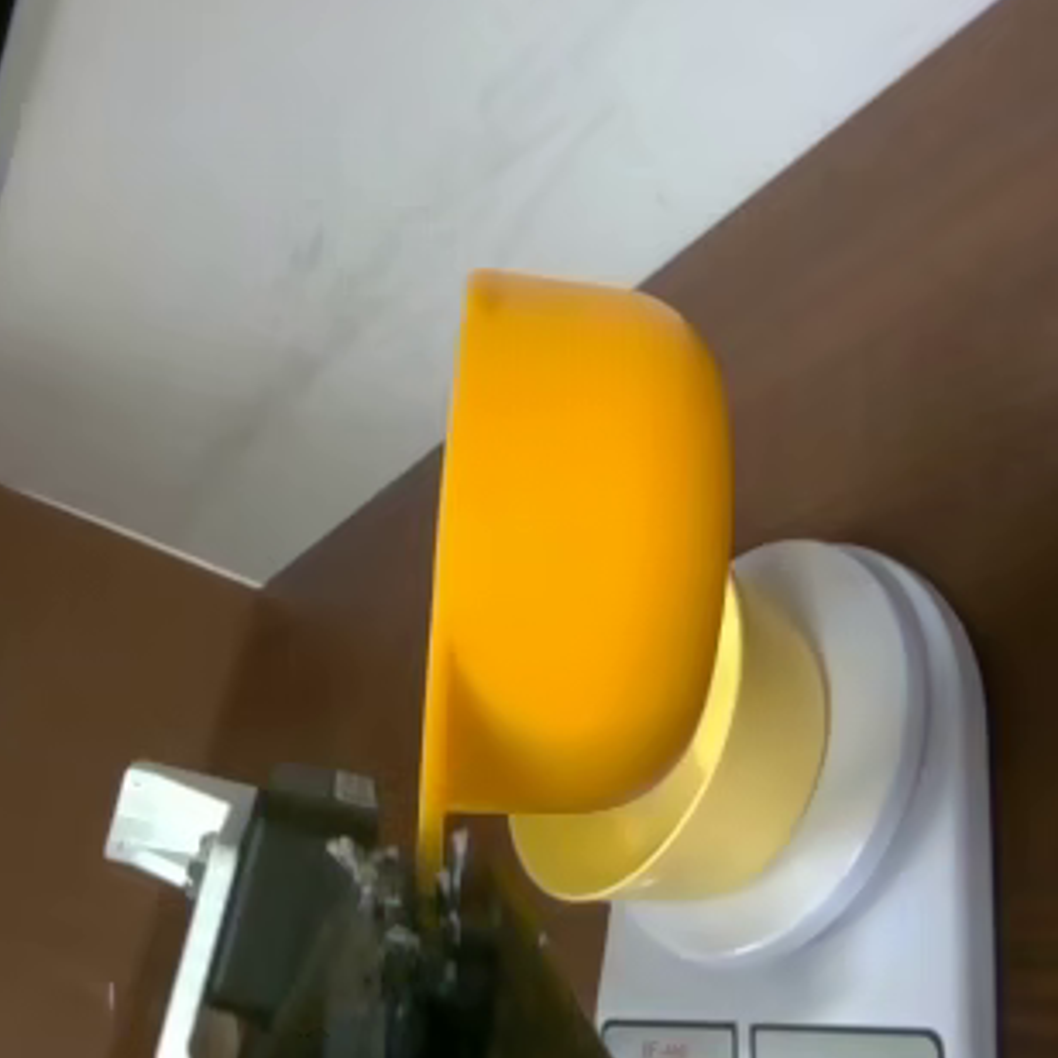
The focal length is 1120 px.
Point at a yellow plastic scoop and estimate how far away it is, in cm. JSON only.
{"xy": [578, 585], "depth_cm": 10.3}
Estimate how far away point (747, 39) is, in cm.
52.6
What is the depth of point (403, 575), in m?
0.824
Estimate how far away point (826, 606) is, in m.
0.354
